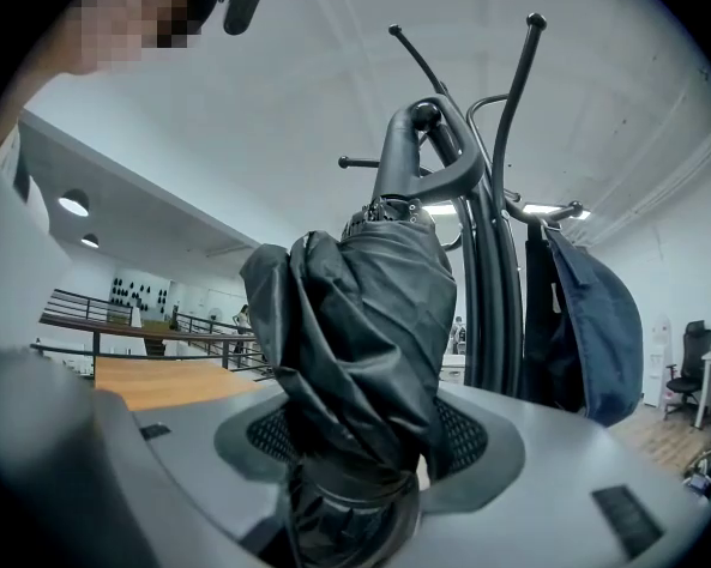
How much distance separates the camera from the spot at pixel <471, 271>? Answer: Its depth is about 0.16 m.
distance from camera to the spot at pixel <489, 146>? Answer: 1.87 m or so.
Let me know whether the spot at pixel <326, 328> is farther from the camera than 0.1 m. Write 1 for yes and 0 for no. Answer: 0
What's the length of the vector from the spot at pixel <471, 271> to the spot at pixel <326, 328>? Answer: It's about 0.16 m.
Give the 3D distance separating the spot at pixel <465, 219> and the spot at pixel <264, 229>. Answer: Somewhere around 2.75 m.
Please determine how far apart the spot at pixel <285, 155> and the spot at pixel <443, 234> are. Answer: Around 3.67 m.
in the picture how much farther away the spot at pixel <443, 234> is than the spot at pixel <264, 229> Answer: About 1.62 m further away.
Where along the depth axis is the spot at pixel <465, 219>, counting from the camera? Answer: Estimated at 0.17 m.
